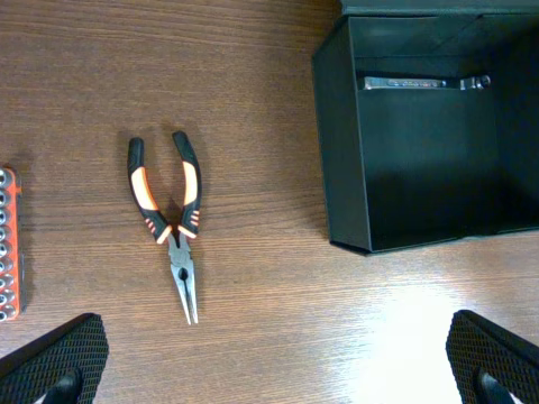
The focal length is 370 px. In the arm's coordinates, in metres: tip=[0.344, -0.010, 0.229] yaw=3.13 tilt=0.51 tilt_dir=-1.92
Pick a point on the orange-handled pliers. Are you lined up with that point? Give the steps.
Orange-handled pliers: at (180, 251)
Where the gripper would land: (229, 246)
Offset right in the image ~ -0.042 m
Offset up in the image ~ -0.003 m
Image right, in the arm's axes = (cos(yaw), sin(yaw)) = (cos(3.13), sin(3.13)) = (-1.000, 0.012)
Image up, in the arm's axes = (-sin(yaw), cos(yaw)) = (-0.012, -1.000)
Move = offset right * image right + offset up * image up = -0.042 * (-1.000, 0.012) + (-0.003) * (-0.012, -1.000) = (0.042, 0.002) m
New position = tip + move = (0.344, -0.010) + (0.042, 0.002) = (0.386, -0.008) m
Distance to move = sqrt(0.042**2 + 0.002**2) = 0.042 m
Lined up (within 0.02 m)? 0.042 >= 0.02, so no
